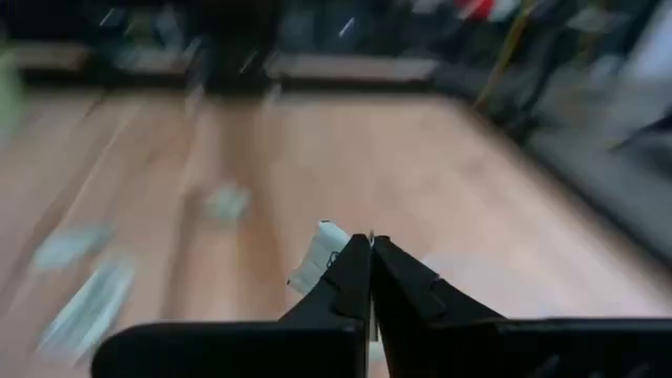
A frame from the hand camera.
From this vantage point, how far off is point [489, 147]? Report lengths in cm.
Relative to the camera, point [489, 147] sits at a depth of 49.9 centimetres.
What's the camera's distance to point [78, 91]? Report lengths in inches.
Point [78, 91] lies at roughly 20.0 inches from the camera.
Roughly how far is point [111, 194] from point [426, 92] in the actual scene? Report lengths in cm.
Measured in 3D, the distance from point [111, 194] to point [426, 92] is 57.2 centimetres.
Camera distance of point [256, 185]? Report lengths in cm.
The camera is separated from point [256, 185] by 36.2 centimetres.
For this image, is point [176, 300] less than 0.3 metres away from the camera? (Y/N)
Y
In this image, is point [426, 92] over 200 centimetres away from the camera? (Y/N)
N
